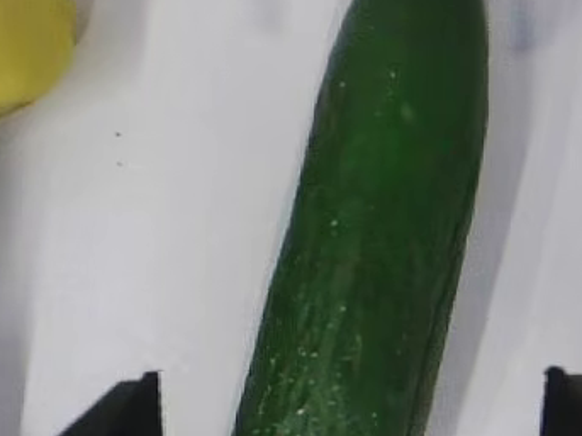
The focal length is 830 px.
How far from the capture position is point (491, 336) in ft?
0.705

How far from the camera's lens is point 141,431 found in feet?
0.354

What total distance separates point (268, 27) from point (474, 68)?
5.8cm

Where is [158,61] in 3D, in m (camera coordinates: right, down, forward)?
(-0.035, -0.041, 0.226)

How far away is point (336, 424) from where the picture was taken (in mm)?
188

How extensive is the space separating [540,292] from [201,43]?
110 millimetres

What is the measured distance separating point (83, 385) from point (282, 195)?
0.260 feet

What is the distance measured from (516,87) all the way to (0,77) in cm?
12.3

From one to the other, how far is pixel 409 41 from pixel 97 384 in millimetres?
129

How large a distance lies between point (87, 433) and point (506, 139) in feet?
0.473

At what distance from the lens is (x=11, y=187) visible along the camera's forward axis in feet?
0.781

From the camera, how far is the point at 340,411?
0.188 m

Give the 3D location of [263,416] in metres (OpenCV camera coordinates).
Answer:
(-0.006, 0.046, 0.192)

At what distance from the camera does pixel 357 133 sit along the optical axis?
186 millimetres

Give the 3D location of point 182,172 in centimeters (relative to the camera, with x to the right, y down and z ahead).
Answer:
(-2.9, -1.2, 22.8)

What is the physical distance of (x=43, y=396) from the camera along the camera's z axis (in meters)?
0.242

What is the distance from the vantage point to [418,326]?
18.9cm

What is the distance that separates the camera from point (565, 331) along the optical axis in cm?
21.1
